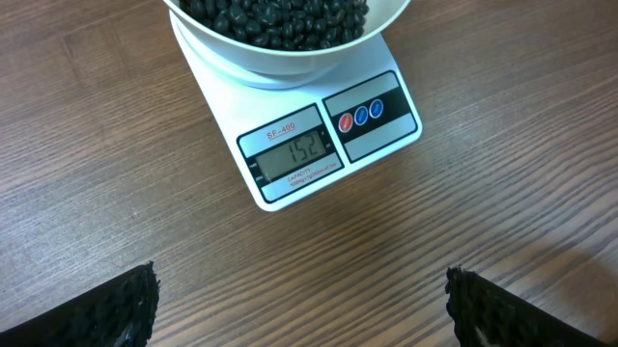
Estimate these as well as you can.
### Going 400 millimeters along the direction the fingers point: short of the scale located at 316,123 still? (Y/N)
N

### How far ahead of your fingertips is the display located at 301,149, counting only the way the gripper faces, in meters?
0.155 meters or so.

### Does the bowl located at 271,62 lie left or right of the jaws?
The bowl located at 271,62? left.

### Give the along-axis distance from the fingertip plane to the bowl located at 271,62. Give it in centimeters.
That'd be 11.2 centimeters.

